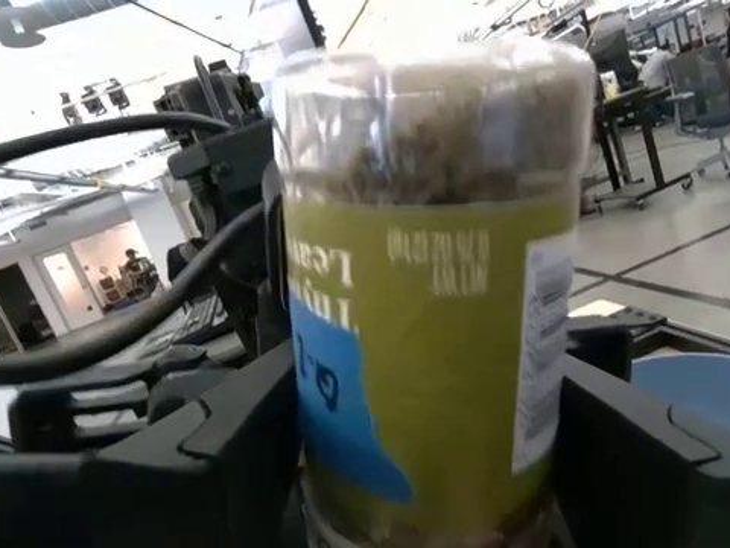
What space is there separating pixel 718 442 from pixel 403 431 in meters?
0.041

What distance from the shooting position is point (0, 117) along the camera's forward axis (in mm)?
3602

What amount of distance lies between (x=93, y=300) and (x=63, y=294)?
244 millimetres

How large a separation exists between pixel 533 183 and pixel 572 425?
0.142ft

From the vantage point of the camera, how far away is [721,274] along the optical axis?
2.610 metres

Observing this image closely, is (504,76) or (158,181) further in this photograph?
(158,181)

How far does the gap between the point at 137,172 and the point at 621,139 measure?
14.995ft

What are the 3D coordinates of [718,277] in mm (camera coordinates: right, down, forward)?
(1886, 20, 2599)

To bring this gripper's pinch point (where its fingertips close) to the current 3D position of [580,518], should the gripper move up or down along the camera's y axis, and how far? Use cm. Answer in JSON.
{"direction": "down", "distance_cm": 2.2}

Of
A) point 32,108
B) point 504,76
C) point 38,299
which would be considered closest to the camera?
point 504,76

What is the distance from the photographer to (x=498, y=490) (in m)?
0.074

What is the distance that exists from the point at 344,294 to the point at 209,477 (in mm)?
29

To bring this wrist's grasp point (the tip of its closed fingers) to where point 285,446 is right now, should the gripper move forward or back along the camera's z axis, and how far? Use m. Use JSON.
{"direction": "back", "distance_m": 0.022}

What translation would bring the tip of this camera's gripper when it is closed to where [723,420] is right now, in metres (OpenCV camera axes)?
(0.250, 0.088, 0.247)

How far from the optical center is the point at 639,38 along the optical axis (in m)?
4.466

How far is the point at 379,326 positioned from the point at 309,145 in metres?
0.027

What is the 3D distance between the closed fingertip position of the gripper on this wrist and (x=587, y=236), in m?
4.319

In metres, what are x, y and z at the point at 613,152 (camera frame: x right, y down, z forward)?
(2.418, -1.175, 4.770)

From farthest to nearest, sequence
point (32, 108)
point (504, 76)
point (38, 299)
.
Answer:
1. point (38, 299)
2. point (32, 108)
3. point (504, 76)

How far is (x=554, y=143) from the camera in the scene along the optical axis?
63 mm

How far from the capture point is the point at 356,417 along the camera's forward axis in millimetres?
74

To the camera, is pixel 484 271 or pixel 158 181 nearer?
pixel 484 271

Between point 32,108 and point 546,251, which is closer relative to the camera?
point 546,251

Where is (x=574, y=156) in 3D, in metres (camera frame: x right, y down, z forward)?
(0.028, -0.016, 0.065)

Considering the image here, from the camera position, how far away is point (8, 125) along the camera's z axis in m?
3.644

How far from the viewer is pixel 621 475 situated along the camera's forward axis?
70 mm

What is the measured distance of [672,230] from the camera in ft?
11.295
